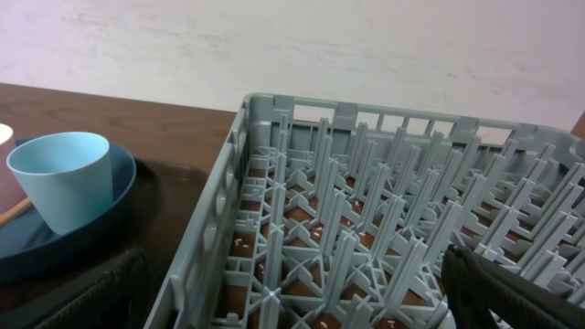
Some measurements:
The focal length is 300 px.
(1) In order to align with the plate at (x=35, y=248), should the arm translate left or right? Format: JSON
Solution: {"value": "left"}
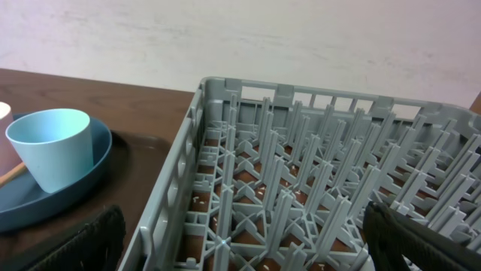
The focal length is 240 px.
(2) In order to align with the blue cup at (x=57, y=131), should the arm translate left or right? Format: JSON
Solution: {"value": "left"}
